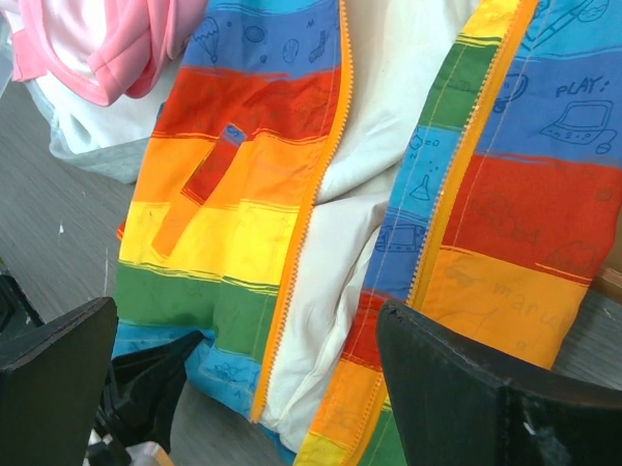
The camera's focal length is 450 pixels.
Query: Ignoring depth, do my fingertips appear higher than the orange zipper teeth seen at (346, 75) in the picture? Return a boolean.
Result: False
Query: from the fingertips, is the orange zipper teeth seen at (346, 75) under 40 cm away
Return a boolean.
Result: True
